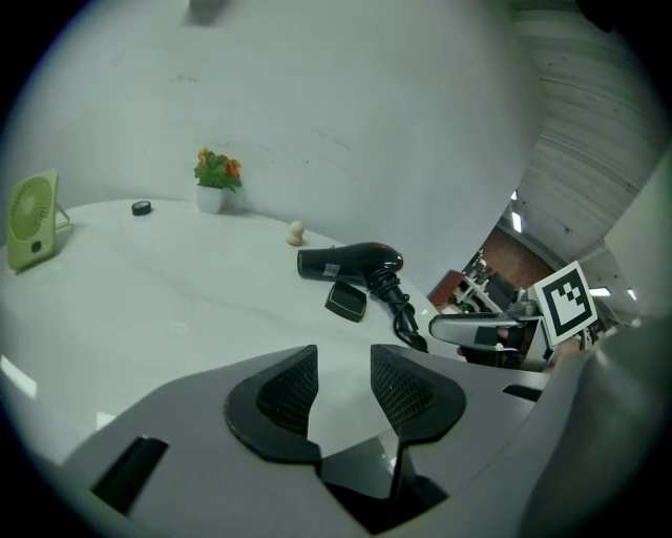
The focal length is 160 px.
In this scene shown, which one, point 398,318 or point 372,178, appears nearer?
point 398,318

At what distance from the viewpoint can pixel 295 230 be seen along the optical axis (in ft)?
1.136

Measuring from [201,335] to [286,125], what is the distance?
1.532 ft

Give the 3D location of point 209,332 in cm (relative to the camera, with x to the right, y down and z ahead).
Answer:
(-15.2, 7.2, 14.7)

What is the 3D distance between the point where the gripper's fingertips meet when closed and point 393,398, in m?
0.046

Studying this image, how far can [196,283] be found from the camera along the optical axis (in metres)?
0.183

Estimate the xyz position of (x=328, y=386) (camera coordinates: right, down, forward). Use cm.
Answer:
(-1.5, 13.5, 16.2)

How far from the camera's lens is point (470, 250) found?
43.57 inches

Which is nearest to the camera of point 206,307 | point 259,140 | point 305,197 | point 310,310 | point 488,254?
point 206,307

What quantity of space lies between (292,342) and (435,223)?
2.740 ft

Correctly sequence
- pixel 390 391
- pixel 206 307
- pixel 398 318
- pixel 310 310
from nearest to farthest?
pixel 390 391
pixel 206 307
pixel 310 310
pixel 398 318

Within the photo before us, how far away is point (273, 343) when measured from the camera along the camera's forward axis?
0.577ft

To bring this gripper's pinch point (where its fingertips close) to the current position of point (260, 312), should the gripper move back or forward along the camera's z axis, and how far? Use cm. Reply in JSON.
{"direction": "forward", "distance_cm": 9.1}

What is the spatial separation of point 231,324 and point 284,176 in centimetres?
39.1

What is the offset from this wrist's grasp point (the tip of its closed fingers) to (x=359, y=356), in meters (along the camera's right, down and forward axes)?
(0.019, 0.070, 0.101)

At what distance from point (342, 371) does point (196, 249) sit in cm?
31.1

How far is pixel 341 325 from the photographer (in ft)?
0.798

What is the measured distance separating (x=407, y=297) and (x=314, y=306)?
0.168 m

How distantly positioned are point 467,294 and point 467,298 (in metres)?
0.097

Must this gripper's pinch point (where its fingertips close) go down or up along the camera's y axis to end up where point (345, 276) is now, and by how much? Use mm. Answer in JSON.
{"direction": "up", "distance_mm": 41}

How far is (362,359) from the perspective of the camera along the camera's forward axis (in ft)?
0.684

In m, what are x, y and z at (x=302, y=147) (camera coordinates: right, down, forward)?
(-0.100, -0.325, 0.355)

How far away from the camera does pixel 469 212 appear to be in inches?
31.16

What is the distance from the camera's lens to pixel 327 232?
546 millimetres

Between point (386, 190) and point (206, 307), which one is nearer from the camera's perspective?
point (206, 307)

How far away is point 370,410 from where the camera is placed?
153mm

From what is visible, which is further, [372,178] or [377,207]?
[377,207]
